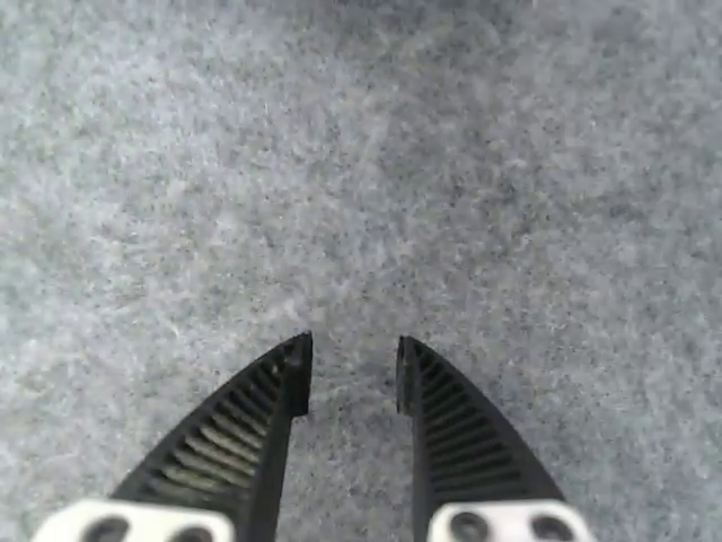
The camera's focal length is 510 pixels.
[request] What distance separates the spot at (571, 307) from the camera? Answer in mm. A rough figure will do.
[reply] 145 millimeters
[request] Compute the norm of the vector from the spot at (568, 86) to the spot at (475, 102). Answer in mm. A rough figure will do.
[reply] 28 millimeters
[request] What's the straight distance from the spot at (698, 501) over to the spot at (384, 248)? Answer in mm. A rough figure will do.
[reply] 114 millimeters
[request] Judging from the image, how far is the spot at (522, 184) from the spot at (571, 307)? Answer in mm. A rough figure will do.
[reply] 38 millimeters
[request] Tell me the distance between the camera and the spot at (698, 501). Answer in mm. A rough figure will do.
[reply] 144 millimeters
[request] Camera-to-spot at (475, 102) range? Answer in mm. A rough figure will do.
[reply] 146 millimeters
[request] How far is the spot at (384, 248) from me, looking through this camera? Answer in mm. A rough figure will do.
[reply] 140 millimeters
